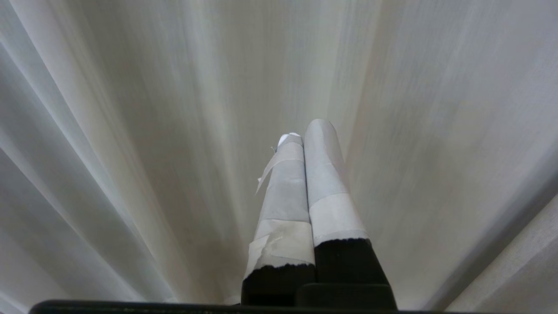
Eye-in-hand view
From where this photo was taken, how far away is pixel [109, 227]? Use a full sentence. Measured from the camera, pixel [109, 227] is 428 mm away.
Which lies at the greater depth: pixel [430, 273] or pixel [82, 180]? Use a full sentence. Between pixel [430, 273] and pixel [82, 180], the greater distance from the camera belongs to pixel [430, 273].
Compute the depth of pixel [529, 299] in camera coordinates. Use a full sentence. In camera coordinates, pixel [529, 299] has a depth of 343 mm.
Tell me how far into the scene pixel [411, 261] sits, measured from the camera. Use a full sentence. The camera sees pixel [411, 261] at a depth of 463 mm.
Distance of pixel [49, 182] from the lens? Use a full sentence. From the lens, pixel [49, 182] is about 360 mm away.
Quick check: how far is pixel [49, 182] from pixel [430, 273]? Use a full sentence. Between pixel [49, 182] and pixel [430, 273], the distance is 580 mm.
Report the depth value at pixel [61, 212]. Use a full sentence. The estimated depth of pixel [61, 212] from the camera is 392 mm.
